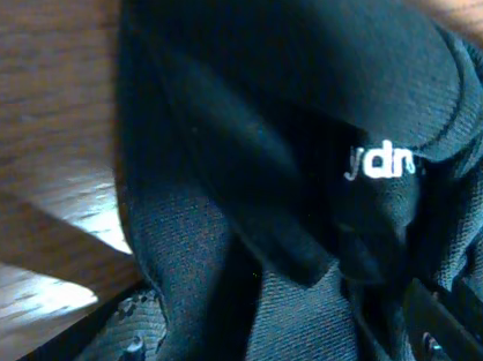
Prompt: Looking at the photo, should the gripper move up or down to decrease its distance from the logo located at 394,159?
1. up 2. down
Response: 1.

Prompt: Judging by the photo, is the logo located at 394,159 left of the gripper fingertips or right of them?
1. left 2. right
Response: 2.

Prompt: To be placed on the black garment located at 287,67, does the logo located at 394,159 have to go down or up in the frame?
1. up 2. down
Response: 1.

